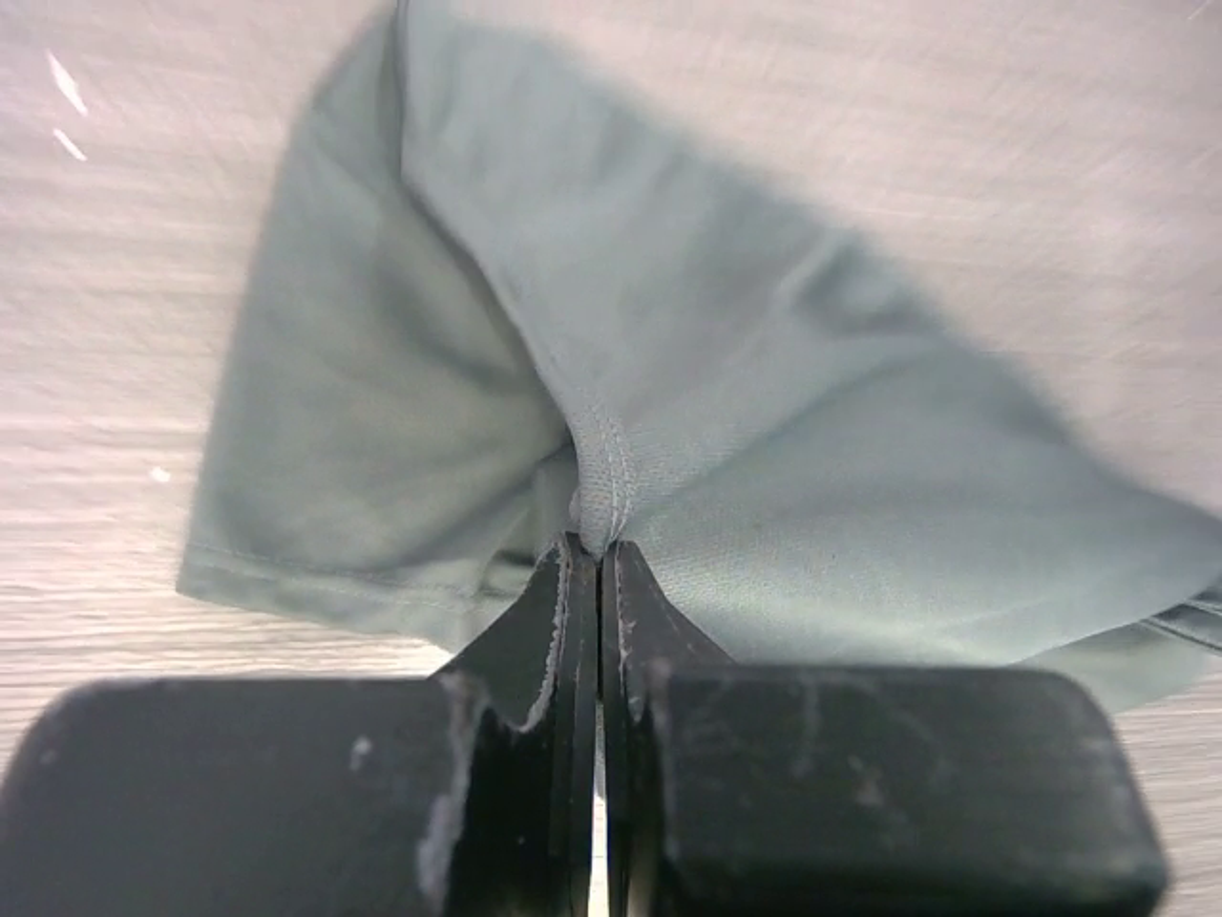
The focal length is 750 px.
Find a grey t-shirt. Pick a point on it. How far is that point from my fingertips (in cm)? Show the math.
Where the fingertips would meet: pixel (596, 554), depth ≈ 14.9 cm
Grey t-shirt: pixel (531, 316), depth ≈ 25.6 cm
Forward = object depth - fingertip depth = 25.6 - 14.9 = 10.7 cm
Right of the fingertips ≈ -2.4 cm
Down from the fingertips ≈ -6.8 cm
Total distance = √(forward² + right² + down²) = √(10.7² + (-2.4)² + (-6.8)²) = 12.9 cm
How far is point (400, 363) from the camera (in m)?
0.26
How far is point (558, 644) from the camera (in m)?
0.09
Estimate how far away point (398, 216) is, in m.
0.25
